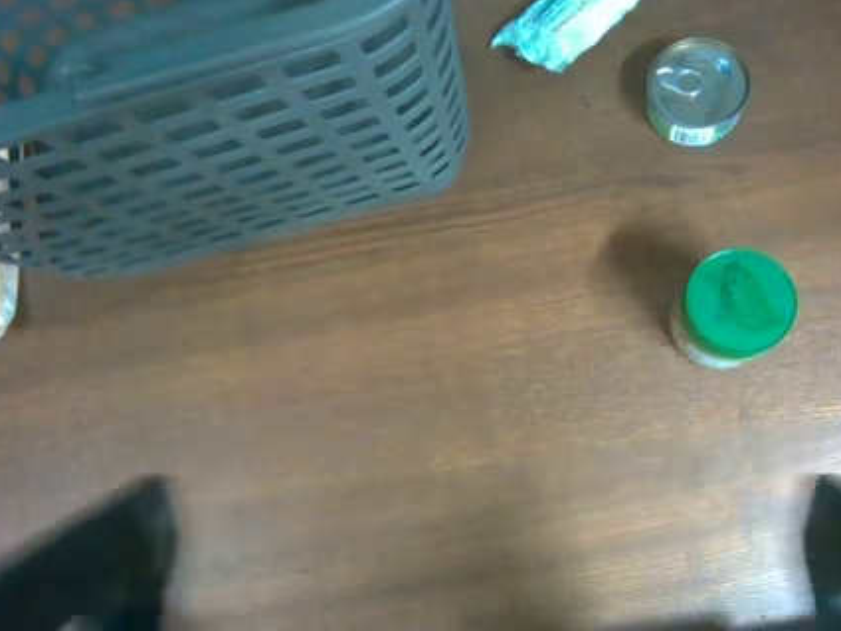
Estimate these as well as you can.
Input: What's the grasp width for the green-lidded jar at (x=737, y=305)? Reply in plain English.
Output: roughly 6.8 centimetres
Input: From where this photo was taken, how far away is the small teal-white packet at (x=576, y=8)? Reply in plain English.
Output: 50.6 centimetres or so.
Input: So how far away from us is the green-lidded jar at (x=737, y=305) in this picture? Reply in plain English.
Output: I'd say 38.7 centimetres.
